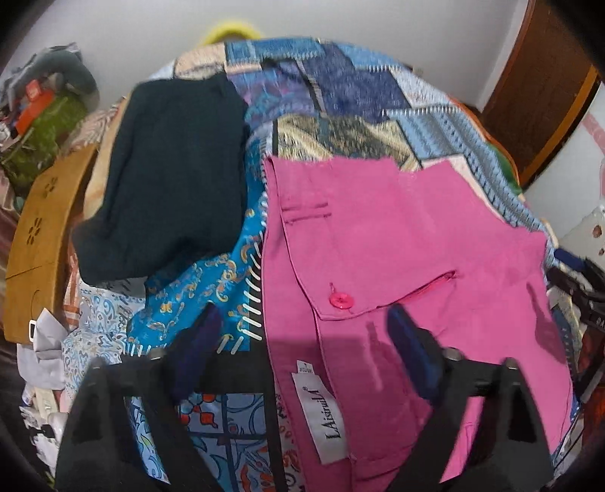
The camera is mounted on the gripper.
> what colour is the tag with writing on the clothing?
The tag is white with dark lettering.
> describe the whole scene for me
The camera looks down at a bed covered with a patchwork spread, with two pieces of clothing laid on top. A small wooden table and some clutter sit along the left side, and a brown door is at the upper right. Dark gripper fingers reach in from the bottom and right edges.
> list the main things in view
Clothes, patchwork bedspread, wooden table, gripper fingers, brown door
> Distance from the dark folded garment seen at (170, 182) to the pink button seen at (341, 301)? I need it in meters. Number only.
0.204
